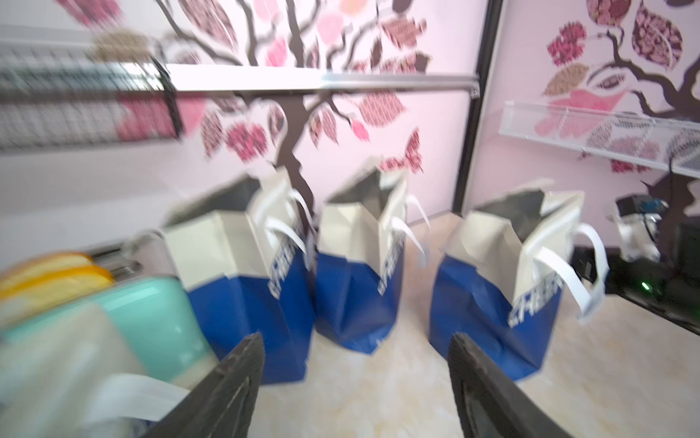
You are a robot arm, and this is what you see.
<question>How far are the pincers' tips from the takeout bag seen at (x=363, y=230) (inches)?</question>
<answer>about 9.7 inches</answer>
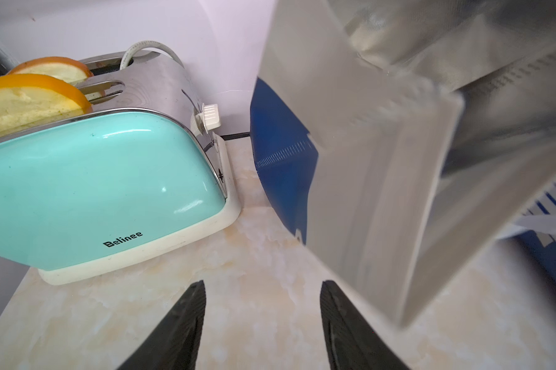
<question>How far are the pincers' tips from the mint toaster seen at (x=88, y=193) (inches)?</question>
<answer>about 7.4 inches</answer>
